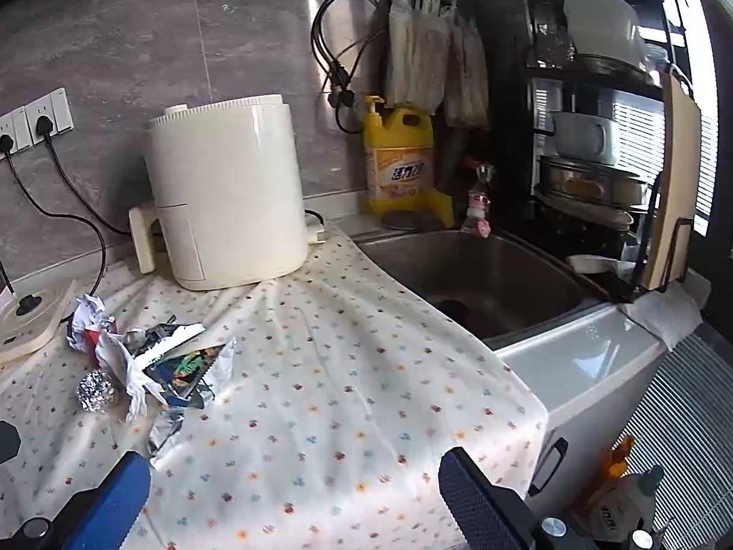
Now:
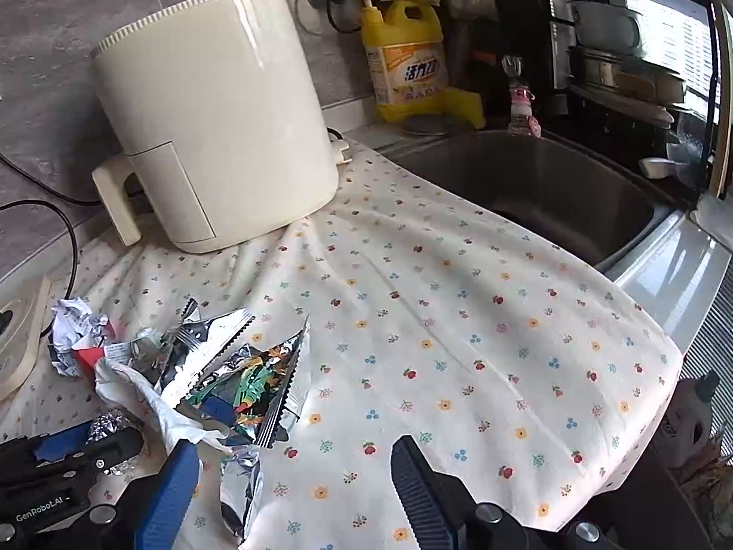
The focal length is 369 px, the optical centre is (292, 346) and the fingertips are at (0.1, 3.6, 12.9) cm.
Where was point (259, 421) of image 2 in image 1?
[185, 385]
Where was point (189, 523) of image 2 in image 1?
[127, 447]
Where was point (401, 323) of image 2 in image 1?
[306, 356]
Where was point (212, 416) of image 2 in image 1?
[160, 376]
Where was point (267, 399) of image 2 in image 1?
[195, 374]
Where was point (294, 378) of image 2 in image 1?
[214, 364]
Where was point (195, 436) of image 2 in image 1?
[145, 385]
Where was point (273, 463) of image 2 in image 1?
[191, 421]
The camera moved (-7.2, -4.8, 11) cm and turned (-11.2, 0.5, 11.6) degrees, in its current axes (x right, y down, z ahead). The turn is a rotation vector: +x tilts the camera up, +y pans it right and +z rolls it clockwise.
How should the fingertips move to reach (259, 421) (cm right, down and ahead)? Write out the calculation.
Match in image 1: (185, 385)
Lens distortion: small
Without the rotation = (185, 385) rotated by (11.2, -0.5, -11.6) degrees = (185, 334)
Parallax in y = 334 - 421 = -87 px
Pixels from centre = 334 - 346 = -12 px
Depth = (focal length · move down - pixels from centre · move ahead) / parallax = (369 · (-4.8) - (-12) · 11) / (-87) = (-1771.2 - (-132)) / (-87) = -1639.2 / (-87) = 18.8 cm
Right of the camera = (x - centre x) · depth / focal length = (259 - 292) · 18.8 / 369 = -1.7 cm
Down from the camera = (y - centre y) · depth / focal length = (421 - 346) · 18.8 / 369 = 3.8 cm
From the fingertips = (right, down, depth) - fingertips = (-1.7, 3.8, 18.8) - (0.1, 3.6, 12.9) = (-1.8, 0.2, 5.9) cm
Would closing now pinch that exact spot? no
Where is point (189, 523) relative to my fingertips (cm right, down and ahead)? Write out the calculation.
Match in image 1: (127, 447)
Lens distortion: significant, but it mostly cancels in the depth
Without the rotation = (127, 447) rotated by (11.2, -0.5, -11.6) degrees = (146, 403)
Parallax in y = 403 - 523 = -120 px
Pixels from centre = 403 - 346 = 57 px
Depth = (focal length · move down - pixels from centre · move ahead) / parallax = (369 · (-4.8) - 57 · 11) / (-120) = (-1771.2 - 627) / (-120) = -2398.2 / (-120) = 20.0 cm
Right of the camera ≈ -6.2 cm
Down from the camera ≈ 10.7 cm
From the fingertips = (right, down, depth) - fingertips = (-6.2, 10.7, 20.0) - (0.1, 3.6, 12.9) = (-6.3, 7.1, 7.1) cm
Would closing now pinch that exact spot? no
